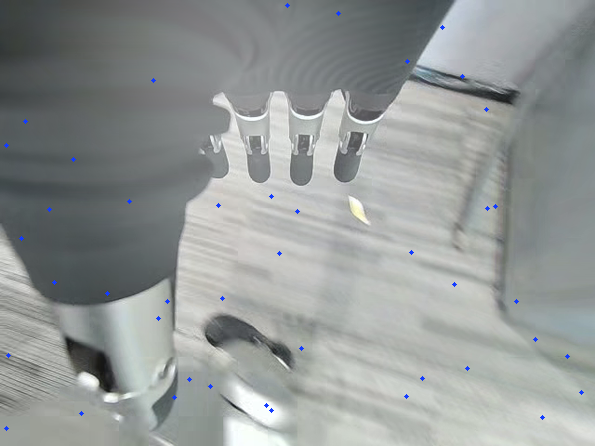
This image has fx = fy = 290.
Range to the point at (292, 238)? Approx. 25.8 in.
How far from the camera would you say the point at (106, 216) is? Approx. 1.9 in.
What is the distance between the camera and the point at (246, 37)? Approx. 2.4 in.
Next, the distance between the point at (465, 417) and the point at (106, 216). Approx. 28.9 in.
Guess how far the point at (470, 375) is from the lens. Approx. 23.0 in.
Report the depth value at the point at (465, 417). Approx. 22.2 in.
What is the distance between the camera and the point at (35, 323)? Approx. 23.7 in.
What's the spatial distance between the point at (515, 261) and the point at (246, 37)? Approx. 28.1 in.
